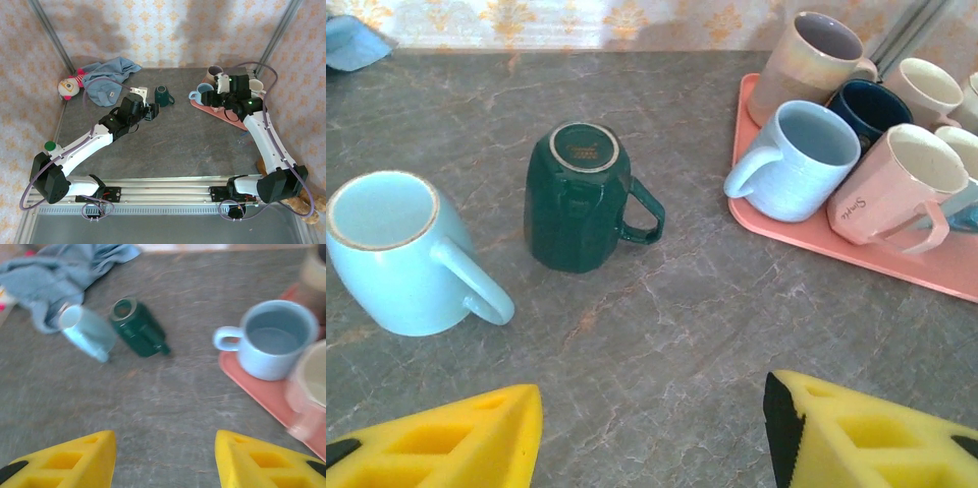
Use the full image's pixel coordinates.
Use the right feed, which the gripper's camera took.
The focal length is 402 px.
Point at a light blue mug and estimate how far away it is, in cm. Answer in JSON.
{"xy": [389, 254], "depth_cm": 21.4}
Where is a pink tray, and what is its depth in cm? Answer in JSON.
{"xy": [857, 244], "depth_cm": 43.5}
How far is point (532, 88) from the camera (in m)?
0.451
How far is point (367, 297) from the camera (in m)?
0.244
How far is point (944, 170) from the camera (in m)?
0.378
